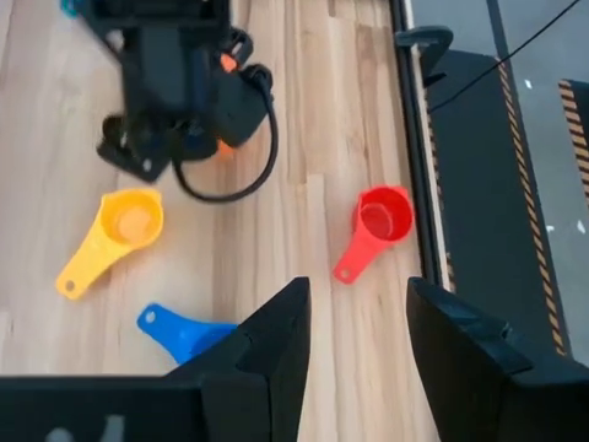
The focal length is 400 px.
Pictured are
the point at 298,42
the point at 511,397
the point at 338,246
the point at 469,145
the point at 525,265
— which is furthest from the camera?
the point at 469,145

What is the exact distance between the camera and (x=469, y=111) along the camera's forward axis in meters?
1.71

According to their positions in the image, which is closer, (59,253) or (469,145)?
(59,253)

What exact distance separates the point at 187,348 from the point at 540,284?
62.21 inches

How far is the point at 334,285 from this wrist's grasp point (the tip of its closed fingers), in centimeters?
40.7

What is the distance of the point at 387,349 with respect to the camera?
50.0cm

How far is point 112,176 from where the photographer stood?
1.613 ft

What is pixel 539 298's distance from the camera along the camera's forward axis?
1.52 metres

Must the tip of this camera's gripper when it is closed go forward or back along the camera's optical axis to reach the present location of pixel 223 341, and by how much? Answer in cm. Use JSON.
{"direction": "back", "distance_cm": 3.8}

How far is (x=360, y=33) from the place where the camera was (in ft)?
2.06

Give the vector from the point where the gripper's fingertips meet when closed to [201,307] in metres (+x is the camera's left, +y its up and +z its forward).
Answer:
(0.125, -0.081, 0.363)

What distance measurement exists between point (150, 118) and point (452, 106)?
1.69 m

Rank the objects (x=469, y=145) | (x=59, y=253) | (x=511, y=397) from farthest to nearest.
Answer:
1. (x=469, y=145)
2. (x=59, y=253)
3. (x=511, y=397)

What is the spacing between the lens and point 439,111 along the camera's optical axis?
1.67 m

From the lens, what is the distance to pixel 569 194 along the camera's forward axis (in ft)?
5.54

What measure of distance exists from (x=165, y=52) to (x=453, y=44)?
190.4cm

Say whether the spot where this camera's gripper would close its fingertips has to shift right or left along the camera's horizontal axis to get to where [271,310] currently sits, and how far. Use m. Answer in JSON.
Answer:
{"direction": "left", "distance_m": 0.024}

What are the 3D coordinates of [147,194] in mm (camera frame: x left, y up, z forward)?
(163, 29, 462)

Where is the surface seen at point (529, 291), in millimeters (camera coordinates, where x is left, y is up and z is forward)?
(-939, -282, 1517)

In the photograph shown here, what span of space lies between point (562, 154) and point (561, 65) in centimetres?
52.1

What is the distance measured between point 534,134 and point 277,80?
5.368ft

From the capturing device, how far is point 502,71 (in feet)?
5.97

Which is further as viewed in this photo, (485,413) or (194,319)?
(194,319)

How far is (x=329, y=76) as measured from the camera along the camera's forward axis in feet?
1.95

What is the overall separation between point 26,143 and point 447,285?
54.7 cm

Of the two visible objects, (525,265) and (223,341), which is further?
(525,265)

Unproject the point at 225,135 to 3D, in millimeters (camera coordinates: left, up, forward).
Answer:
(59, 73, 351)
